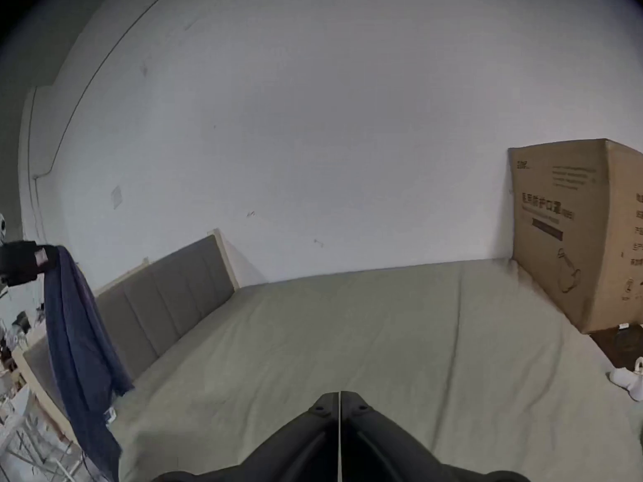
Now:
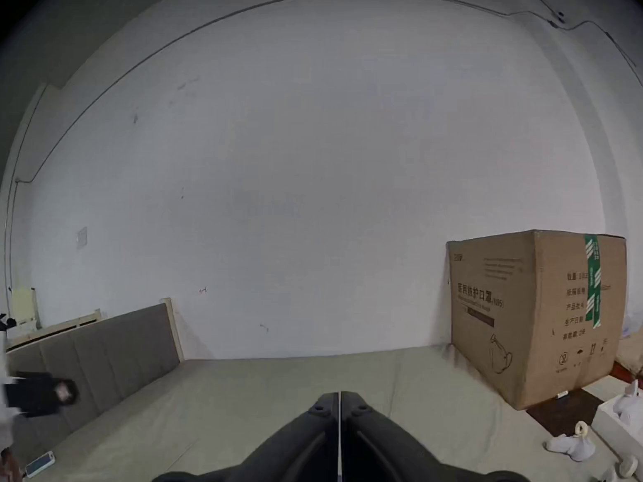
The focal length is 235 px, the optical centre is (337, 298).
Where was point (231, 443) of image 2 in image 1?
[295, 361]
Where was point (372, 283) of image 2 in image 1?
[431, 190]
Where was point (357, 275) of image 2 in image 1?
[414, 182]
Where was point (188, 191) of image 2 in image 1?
[218, 121]
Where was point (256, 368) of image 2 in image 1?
[314, 285]
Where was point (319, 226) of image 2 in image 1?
[369, 133]
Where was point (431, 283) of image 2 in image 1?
[493, 191]
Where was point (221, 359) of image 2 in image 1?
[277, 281]
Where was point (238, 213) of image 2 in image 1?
[277, 130]
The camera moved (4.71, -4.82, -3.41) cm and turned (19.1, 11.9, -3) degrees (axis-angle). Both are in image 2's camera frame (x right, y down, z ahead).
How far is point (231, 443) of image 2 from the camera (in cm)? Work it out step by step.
Match in image 1: (295, 361)
Lens distortion: too large to triangulate
Depth ~ 52.2 cm
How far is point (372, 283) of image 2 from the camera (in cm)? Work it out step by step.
Match in image 1: (431, 190)
Lens distortion: too large to triangulate
Depth ~ 107.6 cm
